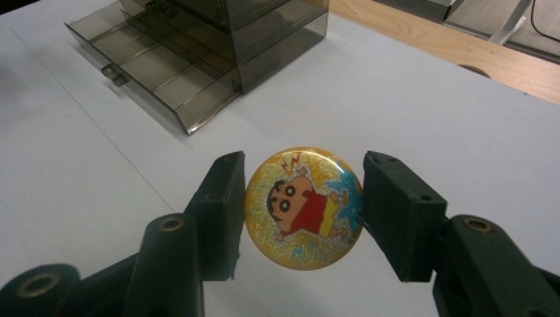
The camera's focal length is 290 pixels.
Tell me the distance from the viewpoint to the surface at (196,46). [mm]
roughly 295 mm
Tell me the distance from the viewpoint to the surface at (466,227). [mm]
roughly 64 mm
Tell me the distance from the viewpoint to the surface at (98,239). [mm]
roughly 209 mm
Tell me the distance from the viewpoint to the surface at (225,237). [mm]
roughly 72 mm
